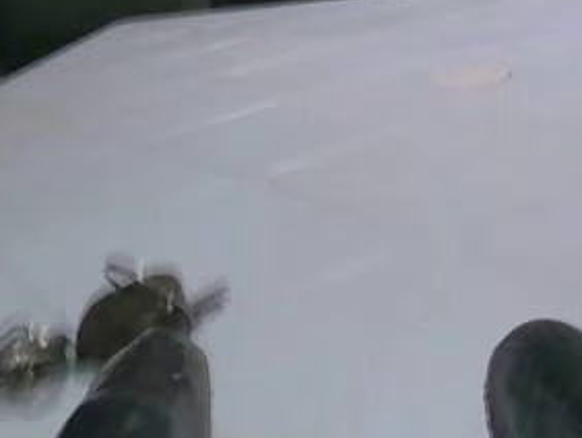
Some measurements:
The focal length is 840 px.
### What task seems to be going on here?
handling small objects on a table

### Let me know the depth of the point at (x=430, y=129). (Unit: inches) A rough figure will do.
Its depth is about 16in.

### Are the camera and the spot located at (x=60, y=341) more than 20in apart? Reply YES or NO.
NO.

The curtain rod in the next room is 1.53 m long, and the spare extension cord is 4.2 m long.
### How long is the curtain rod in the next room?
The curtain rod in the next room is 1.53 m long.

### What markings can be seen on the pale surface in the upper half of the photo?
It has faint, whitish, slanted streaks that look like reflections or smears.

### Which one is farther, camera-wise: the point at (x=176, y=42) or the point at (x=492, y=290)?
That would be the point at (x=176, y=42).

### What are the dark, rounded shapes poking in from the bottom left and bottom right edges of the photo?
gripper fingers

